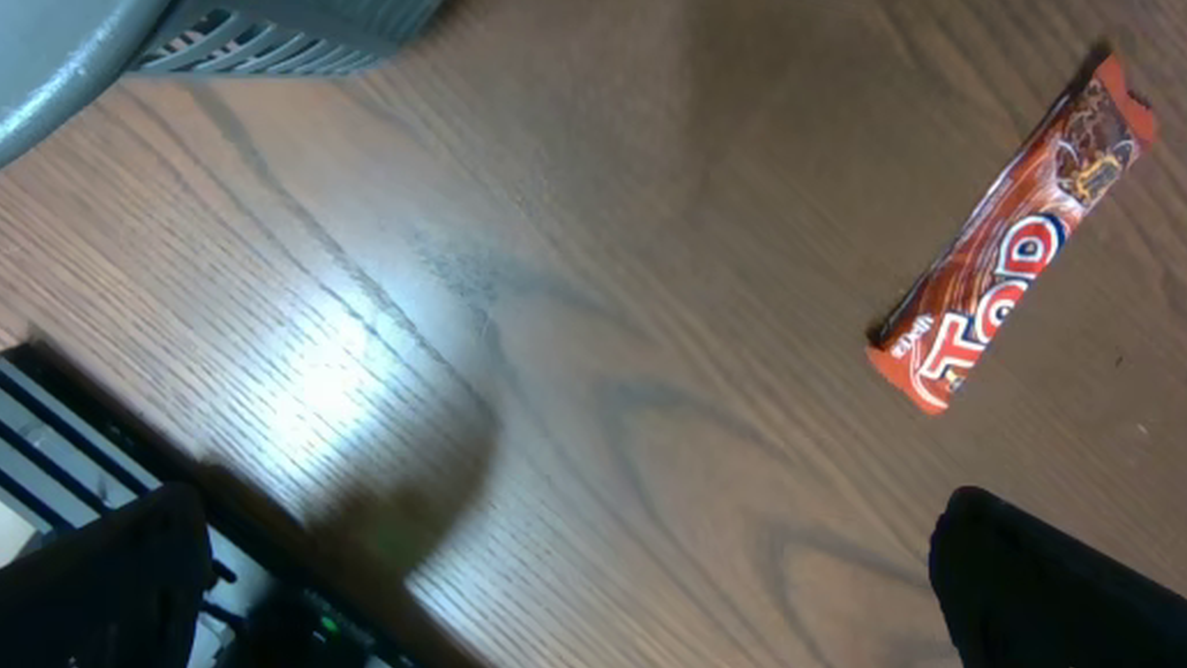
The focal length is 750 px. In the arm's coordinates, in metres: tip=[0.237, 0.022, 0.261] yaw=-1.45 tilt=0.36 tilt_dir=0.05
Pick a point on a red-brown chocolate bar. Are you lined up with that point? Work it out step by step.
Red-brown chocolate bar: pixel (1093, 137)
Where the gripper would land: (551, 276)
Offset right in the picture ≈ 0.252 m
Offset up in the picture ≈ 0.071 m
Picture right, in the arm's axes = (cos(yaw), sin(yaw)) = (cos(-1.45), sin(-1.45)) = (0.121, -0.993)
Picture up, in the arm's axes = (-sin(yaw), cos(yaw)) = (0.993, 0.121)
Move = offset right × picture right + offset up × picture up = 0.252 × (0.121, -0.993) + 0.071 × (0.993, 0.121) = (0.101, -0.242) m
Goal = tip + move = (0.237, 0.022) + (0.101, -0.242) = (0.338, -0.220) m
Length of the move = √(0.101² + (-0.242)²) = 0.262 m
Lined up (within 0.02 m)? 0.262 ≥ 0.02, so no
